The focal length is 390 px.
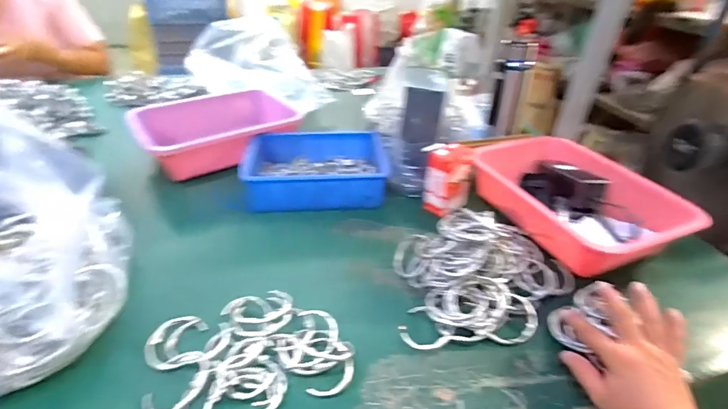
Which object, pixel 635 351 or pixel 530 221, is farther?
pixel 530 221

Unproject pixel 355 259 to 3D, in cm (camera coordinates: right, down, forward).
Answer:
(-1.3, 8.1, 58.6)

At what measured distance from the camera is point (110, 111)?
1.00 metres

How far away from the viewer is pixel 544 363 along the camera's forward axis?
0.44 metres

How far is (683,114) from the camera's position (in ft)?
2.90

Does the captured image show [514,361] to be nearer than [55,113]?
Yes

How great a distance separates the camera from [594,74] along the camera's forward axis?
26.73 inches

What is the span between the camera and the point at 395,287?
53.5cm

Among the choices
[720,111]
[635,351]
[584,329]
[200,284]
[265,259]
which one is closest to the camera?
[635,351]

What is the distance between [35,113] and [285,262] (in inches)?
27.37

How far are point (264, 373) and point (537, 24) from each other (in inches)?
101.86

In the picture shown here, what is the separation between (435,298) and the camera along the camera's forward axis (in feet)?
1.62

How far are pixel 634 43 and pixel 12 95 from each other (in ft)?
7.07

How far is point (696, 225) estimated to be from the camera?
52.3 centimetres

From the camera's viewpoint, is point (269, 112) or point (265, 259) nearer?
point (265, 259)

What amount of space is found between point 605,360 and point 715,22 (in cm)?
153.2

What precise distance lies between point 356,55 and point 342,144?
217.4 centimetres

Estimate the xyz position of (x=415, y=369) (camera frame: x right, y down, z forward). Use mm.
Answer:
(56, 179, 427)

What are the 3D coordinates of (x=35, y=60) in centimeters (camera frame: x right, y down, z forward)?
(-89.4, -39.1, 107.4)

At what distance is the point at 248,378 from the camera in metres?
0.40

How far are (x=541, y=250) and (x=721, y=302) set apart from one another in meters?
0.22

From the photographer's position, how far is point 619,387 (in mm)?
375

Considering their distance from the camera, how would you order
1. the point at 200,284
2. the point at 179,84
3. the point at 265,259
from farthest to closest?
the point at 179,84 → the point at 265,259 → the point at 200,284
